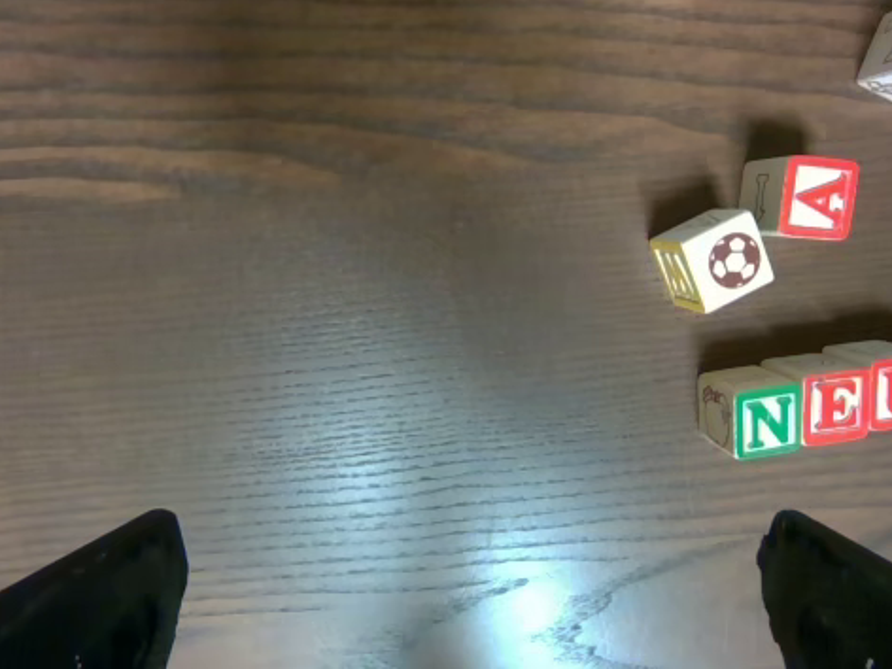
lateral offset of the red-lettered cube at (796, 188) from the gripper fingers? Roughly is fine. Right by 12 centimetres.
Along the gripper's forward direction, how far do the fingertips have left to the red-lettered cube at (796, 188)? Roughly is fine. 16 centimetres.
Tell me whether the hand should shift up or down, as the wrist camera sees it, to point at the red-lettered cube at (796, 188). Up.
